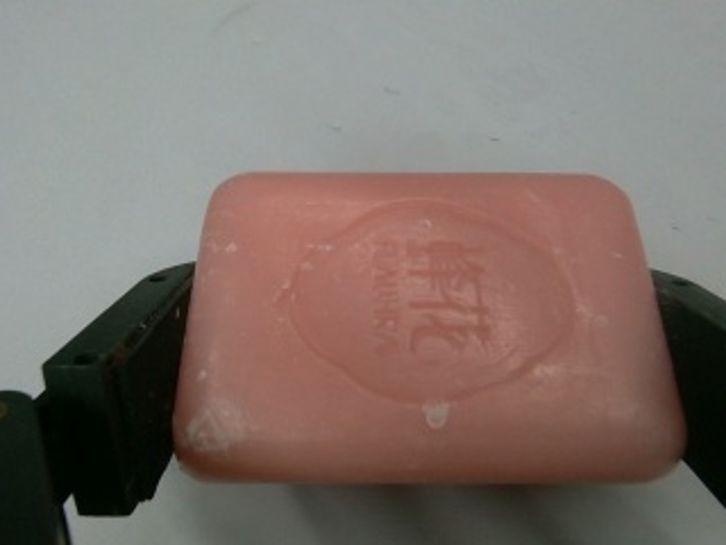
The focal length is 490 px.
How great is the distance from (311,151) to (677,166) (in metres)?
0.105

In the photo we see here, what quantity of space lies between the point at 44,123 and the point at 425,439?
0.169 meters

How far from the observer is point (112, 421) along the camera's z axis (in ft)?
0.218

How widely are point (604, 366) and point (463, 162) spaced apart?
0.275ft

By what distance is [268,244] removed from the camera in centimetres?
8.3

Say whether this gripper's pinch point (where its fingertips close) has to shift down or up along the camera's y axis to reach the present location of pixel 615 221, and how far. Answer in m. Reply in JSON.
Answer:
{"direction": "up", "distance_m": 0.017}

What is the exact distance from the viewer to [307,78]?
16.5cm

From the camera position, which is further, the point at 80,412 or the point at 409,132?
the point at 409,132

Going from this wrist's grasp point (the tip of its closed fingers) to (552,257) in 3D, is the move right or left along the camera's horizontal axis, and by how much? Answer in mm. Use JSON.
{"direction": "right", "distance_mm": 21}

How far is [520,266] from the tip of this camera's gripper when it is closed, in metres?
0.037

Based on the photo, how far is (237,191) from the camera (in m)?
0.089

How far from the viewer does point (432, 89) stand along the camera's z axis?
0.157 m

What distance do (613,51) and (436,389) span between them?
0.468 ft

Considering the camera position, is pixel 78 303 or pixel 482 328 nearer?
pixel 482 328

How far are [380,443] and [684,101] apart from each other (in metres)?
0.143

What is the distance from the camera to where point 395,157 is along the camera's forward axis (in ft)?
0.479

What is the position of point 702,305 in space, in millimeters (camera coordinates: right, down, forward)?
(54, 5, 78)

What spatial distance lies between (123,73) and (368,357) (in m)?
0.156

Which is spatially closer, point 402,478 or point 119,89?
point 402,478

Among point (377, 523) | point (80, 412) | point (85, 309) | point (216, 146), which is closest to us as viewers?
point (80, 412)

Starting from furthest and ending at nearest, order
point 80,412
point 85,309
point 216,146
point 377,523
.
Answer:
point 216,146 > point 85,309 > point 377,523 > point 80,412

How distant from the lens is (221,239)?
3.34 inches

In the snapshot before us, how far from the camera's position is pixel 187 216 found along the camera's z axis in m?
0.143

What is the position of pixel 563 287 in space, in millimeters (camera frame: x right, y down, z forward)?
(32, 2, 79)

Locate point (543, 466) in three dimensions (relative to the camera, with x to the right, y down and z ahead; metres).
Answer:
(0.026, 0.028, 0.070)

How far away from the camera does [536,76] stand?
0.511ft

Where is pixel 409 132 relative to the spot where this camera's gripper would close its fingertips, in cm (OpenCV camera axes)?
(0.4, -5.1, 3.8)
